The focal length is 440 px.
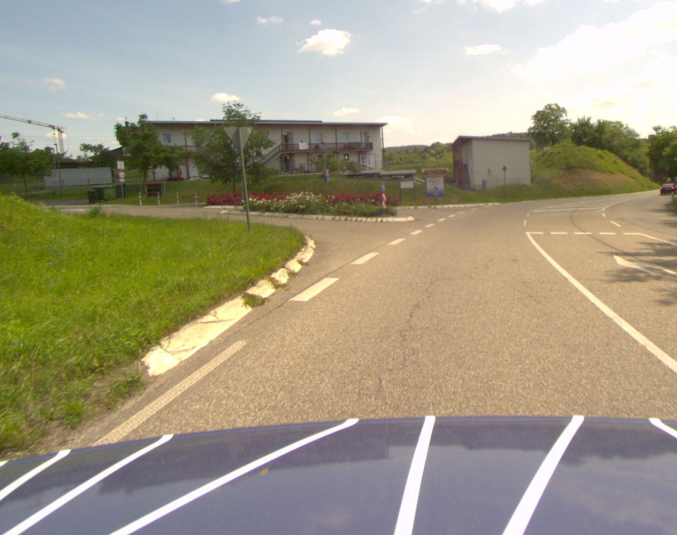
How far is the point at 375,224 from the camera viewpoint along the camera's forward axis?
19805 millimetres

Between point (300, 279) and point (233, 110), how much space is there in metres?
29.4

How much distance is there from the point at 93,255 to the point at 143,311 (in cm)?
447

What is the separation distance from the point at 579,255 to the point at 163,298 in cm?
827

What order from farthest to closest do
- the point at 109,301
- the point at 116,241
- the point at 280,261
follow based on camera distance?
the point at 116,241 > the point at 280,261 > the point at 109,301

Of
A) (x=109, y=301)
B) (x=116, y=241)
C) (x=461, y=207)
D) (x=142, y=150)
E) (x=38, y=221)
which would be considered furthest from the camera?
(x=142, y=150)

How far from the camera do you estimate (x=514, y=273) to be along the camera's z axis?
7869 millimetres

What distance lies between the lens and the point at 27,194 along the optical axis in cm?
4641

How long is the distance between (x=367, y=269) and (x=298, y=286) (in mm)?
1798

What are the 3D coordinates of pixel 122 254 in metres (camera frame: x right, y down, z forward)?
(-4.24, -0.37, 10.23)

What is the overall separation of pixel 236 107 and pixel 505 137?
29.7m

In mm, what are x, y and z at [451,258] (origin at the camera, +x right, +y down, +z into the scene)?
(2678, -208, 9919)

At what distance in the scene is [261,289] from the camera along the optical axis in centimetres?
725

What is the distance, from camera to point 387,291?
7286 mm

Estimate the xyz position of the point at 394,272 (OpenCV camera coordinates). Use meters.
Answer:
(1.19, 0.09, 8.73)

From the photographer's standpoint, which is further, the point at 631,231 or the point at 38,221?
the point at 631,231

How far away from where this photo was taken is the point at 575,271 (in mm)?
7695

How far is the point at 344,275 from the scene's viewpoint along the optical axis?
882cm

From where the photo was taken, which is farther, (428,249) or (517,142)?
(517,142)

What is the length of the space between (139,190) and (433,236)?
37043 mm

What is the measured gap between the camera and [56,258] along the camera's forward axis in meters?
8.52

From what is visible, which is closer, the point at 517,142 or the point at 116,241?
the point at 116,241

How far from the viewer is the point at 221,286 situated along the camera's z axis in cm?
679
